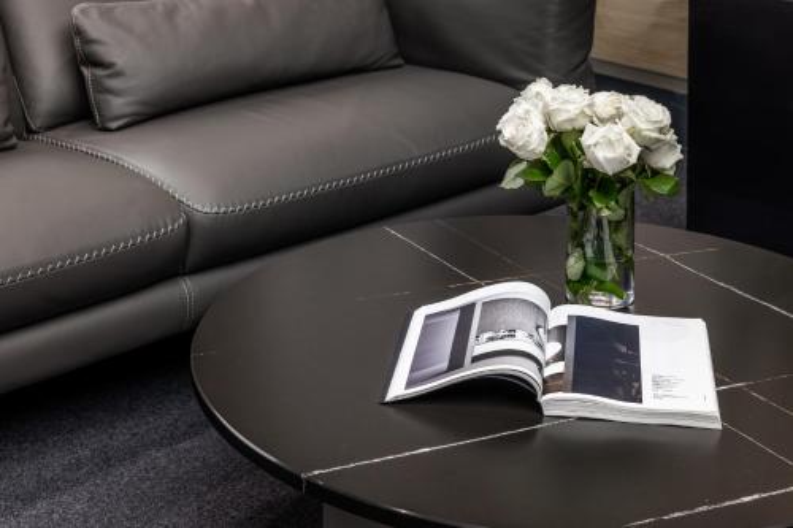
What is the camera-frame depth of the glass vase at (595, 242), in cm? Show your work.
Edges: (626, 189), (625, 309)
True size across the view ≈ 17.9 cm
Size in the image = √((626 - 625)² + (309 - 189)²) = 120 px
Focal length ≈ 1750 px
Distance = focal length · true size / size in the image = 1750 · 17.9 / 120 = 261.0 cm
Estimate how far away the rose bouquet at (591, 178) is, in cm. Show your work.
Edges: (582, 86), (582, 304)
True size across the view ≈ 31.5 cm
Size in the image = 304 - 86 = 218 px
Distance = focal length · true size / size in the image = 1750 · 31.5 / 218 = 252.9 cm
